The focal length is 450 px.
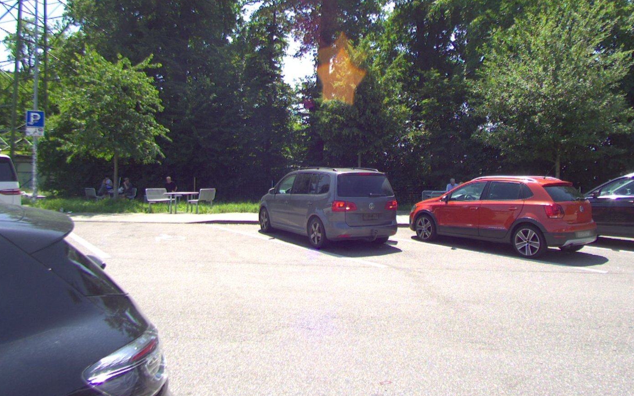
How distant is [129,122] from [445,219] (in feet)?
43.6

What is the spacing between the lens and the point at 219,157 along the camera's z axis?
2578 cm

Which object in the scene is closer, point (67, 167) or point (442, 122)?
point (442, 122)

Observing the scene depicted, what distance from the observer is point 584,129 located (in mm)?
16251

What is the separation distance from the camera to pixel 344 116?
58.8 ft

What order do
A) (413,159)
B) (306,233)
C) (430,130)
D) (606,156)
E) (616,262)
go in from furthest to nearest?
(430,130) > (413,159) > (606,156) > (306,233) > (616,262)

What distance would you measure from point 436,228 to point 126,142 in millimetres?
12820

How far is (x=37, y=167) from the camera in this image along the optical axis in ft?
101

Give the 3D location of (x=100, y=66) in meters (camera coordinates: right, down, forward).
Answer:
(-8.50, -4.97, 17.28)

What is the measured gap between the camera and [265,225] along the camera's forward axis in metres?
11.6

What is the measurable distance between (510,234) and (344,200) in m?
3.21

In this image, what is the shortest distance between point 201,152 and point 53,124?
37.1 feet

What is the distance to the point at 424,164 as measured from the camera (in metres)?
25.7

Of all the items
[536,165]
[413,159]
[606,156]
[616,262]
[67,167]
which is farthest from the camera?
[67,167]

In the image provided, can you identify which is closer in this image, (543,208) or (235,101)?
(543,208)

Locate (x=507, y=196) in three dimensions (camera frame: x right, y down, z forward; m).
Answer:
(3.70, -0.03, 8.86)

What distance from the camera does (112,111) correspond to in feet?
59.2

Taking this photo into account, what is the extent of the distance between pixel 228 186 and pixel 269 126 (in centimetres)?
473

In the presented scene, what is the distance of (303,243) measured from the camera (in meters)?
9.61

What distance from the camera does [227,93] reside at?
27.9 metres

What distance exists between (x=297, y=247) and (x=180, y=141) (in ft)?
67.9

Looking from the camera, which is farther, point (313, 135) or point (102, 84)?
point (313, 135)

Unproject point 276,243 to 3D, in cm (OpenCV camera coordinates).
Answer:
(-87, 92, 969)
